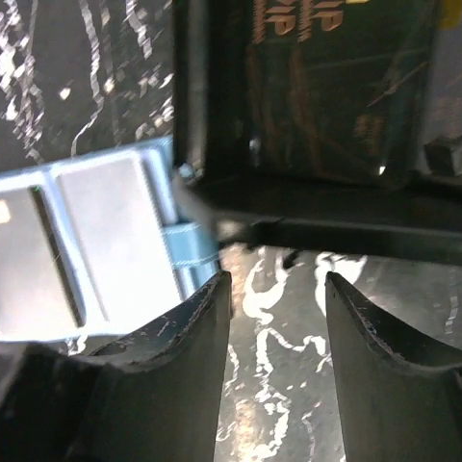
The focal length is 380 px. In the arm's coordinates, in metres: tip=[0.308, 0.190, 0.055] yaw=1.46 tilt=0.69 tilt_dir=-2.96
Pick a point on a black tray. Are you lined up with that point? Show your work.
Black tray: at (262, 190)
Where the gripper would land if lowered vertically: (301, 255)
Offset right in the picture: about -0.007 m
Offset up in the picture: about 0.037 m
Picture right, in the arm's axes = (cos(yaw), sin(yaw)) = (cos(1.46), sin(1.46)) = (0.111, 0.994)
Picture up, in the arm's axes = (-sin(yaw), cos(yaw)) = (-0.994, 0.111)
Move = offset right * picture right + offset up * picture up = -0.007 * (0.111, 0.994) + 0.037 * (-0.994, 0.111) = (-0.038, -0.003) m
New position = tip + move = (0.308, 0.190) + (-0.038, -0.003) = (0.270, 0.187) m
Length of the move = sqrt((-0.038)^2 + (-0.003)^2) = 0.038 m
Lined up (within 0.02 m)? 0.038 >= 0.02, so no
